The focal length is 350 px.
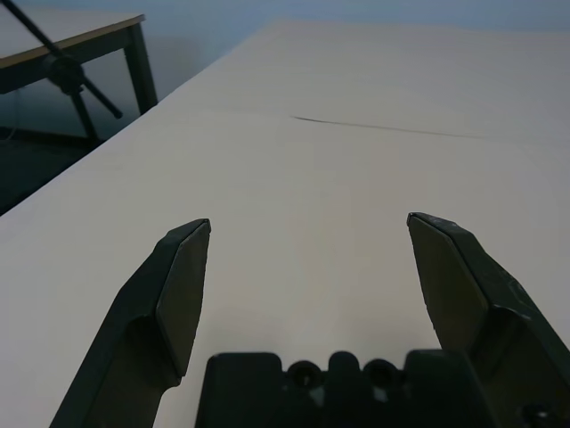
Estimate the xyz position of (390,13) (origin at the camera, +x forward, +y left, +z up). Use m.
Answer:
(0.984, -0.295, 0.573)

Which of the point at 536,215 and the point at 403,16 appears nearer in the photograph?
the point at 536,215

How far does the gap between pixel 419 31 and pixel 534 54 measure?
27.8cm

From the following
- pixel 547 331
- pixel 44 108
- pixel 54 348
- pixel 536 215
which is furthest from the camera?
pixel 44 108

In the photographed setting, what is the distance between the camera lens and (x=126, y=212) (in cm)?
27.9

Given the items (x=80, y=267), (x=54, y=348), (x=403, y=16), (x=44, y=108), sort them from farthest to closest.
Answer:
(x=44, y=108), (x=403, y=16), (x=80, y=267), (x=54, y=348)

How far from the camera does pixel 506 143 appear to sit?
1.272 feet

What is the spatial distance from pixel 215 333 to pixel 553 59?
0.782 meters

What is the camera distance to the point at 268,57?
2.208 ft

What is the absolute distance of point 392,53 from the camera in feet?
2.274

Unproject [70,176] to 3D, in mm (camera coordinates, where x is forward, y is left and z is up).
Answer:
(324, 200, 38)

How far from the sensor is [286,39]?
2.599 feet

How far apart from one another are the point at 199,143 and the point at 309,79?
0.869 ft

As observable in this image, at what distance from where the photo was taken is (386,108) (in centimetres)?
46.9

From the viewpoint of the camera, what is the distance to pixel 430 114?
452 mm

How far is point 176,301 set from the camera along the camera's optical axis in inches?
3.62

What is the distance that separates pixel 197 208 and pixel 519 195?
0.278 metres

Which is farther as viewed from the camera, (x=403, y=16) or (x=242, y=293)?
(x=403, y=16)

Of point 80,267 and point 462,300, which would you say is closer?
point 462,300

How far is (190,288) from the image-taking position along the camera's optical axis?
10.4cm

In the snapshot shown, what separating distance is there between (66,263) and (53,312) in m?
0.042

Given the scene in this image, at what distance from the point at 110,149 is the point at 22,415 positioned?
0.273 meters

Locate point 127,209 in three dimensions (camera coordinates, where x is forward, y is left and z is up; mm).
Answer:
(284, 128, 6)
